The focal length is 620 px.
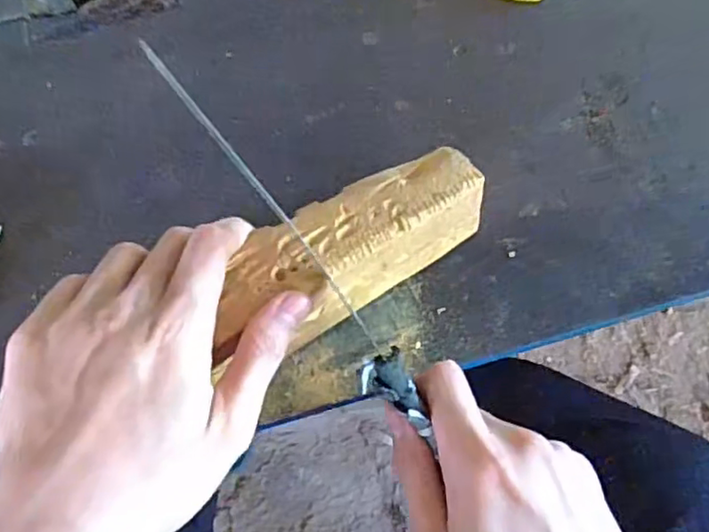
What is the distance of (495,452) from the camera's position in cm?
23.8

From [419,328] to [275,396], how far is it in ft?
0.258

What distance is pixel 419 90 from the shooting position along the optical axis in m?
0.382

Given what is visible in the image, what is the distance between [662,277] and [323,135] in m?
0.204

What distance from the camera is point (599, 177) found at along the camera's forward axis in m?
0.338

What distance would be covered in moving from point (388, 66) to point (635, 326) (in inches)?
33.85

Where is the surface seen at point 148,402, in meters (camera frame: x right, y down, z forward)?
(-0.074, 0.050, 0.224)

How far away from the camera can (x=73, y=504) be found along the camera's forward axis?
0.681ft

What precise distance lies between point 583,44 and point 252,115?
0.205 m

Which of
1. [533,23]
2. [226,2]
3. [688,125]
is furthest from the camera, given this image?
[226,2]

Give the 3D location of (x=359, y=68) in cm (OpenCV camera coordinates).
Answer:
(0.4, -12.3, 39.6)

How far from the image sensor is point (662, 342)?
1.049 meters

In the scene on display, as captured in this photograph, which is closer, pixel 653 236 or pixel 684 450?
pixel 653 236

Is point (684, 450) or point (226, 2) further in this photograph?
point (684, 450)

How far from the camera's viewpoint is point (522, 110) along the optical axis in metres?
0.364

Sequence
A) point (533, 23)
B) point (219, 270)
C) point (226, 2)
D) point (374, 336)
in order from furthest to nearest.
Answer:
1. point (226, 2)
2. point (533, 23)
3. point (374, 336)
4. point (219, 270)

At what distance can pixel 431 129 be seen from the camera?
1.204 feet

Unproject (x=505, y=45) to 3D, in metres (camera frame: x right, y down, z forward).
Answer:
(0.094, -0.135, 0.386)

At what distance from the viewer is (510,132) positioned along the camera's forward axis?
358 mm

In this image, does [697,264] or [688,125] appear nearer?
[697,264]

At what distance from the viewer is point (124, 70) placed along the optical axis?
40.9 centimetres

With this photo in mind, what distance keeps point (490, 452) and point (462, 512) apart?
0.085ft

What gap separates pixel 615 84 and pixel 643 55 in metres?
0.027
